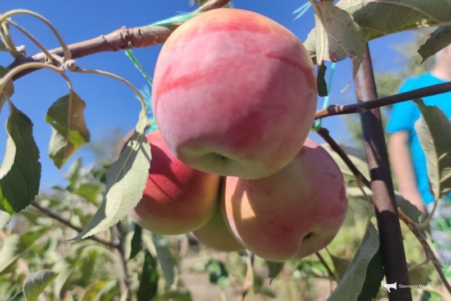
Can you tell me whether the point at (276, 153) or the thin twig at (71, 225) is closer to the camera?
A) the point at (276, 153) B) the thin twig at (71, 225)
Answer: A) the point at (276, 153)
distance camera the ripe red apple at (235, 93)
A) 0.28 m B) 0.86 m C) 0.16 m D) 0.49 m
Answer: A) 0.28 m
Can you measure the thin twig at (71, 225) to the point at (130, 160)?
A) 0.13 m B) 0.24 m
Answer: B) 0.24 m
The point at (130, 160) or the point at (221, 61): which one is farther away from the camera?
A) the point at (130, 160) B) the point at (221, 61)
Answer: A) the point at (130, 160)
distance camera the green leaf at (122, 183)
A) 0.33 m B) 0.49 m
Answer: A) 0.33 m
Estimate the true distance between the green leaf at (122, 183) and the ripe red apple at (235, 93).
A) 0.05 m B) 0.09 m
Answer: B) 0.09 m
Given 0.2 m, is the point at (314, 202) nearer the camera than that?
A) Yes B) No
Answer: B) No
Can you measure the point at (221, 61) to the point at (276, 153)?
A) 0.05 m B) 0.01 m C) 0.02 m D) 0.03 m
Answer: A) 0.05 m
